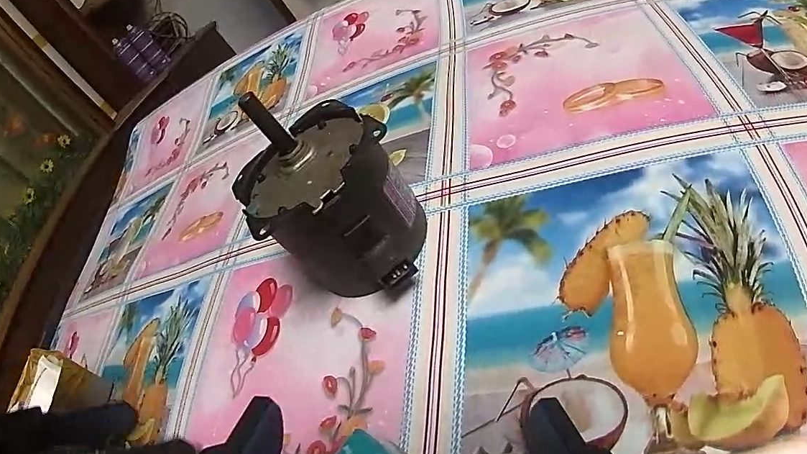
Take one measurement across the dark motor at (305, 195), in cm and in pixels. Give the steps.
Real span ≈ 7.8 cm
Edge pixels: (232, 190), (418, 203)
Apparent span = √((418 - 232)² + (203 - 190)²) = 186 px
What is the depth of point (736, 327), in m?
0.110
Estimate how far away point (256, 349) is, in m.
0.205
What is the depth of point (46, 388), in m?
0.244
